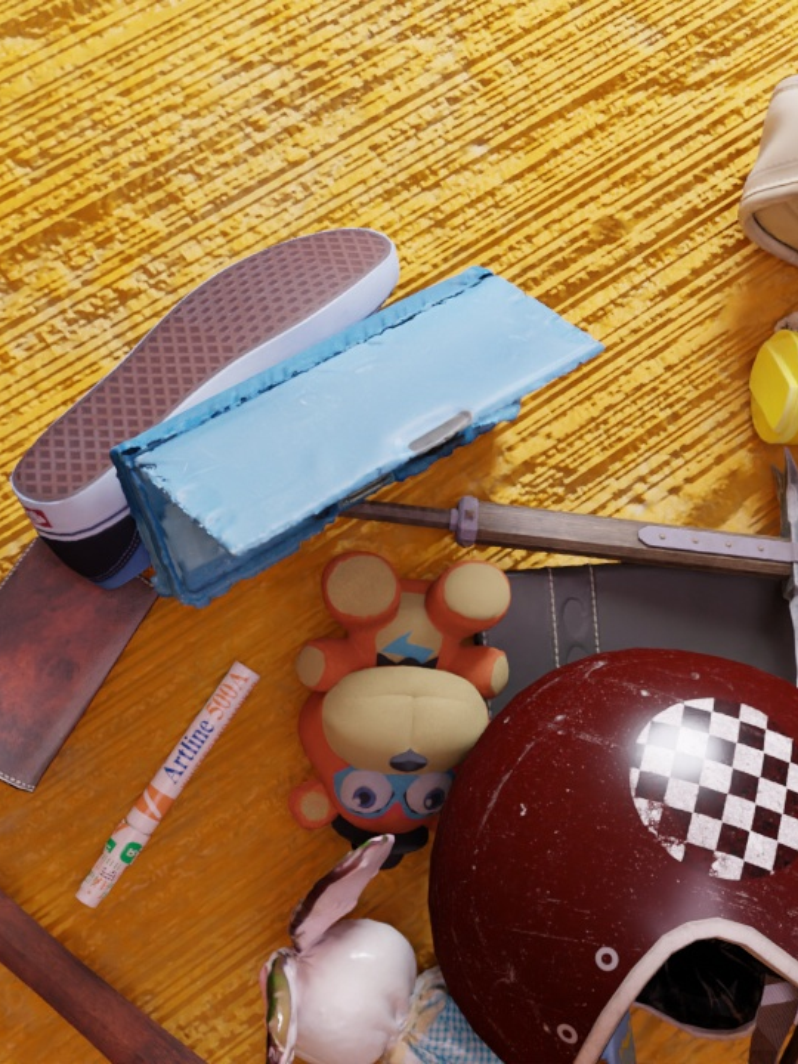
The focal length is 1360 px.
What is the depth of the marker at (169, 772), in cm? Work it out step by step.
Opposite edges: (249, 669), (83, 903)
Physical size parallel to the image plane ≈ 15.3 cm
Apparent size = √((249 − 83)² + (903 − 669)²) = 287 px
Distance from the camera = focal length × physical size / apparent size = 1360 × 15.3 / 287 = 72.5 cm
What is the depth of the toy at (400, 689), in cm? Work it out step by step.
Opposite edges: (384, 559), (384, 868)
Physical size parallel to the image plane ≈ 16.4 cm
Apparent size = 868 − 559 = 309 px
Distance from the camera = focal length × physical size / apparent size = 1360 × 16.4 / 309 = 72.2 cm
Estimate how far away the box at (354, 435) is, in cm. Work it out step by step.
Opposite edges: (155, 584), (581, 329)
Physical size parallel to the image plane ≈ 24.6 cm
Apparent size = √((581 − 155)² + (584 − 329)²) = 496 px
Distance from the camera = focal length × physical size / apparent size = 1360 × 24.6 / 496 = 67.5 cm
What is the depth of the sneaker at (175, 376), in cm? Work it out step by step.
Opposite edges: (366, 229), (64, 565)
Physical size parallel to the image plane ≈ 24.0 cm
Apparent size = √((366 − 64)² + (565 − 229)²) = 452 px
Distance from the camera = focal length × physical size / apparent size = 1360 × 24.0 / 452 = 72.2 cm
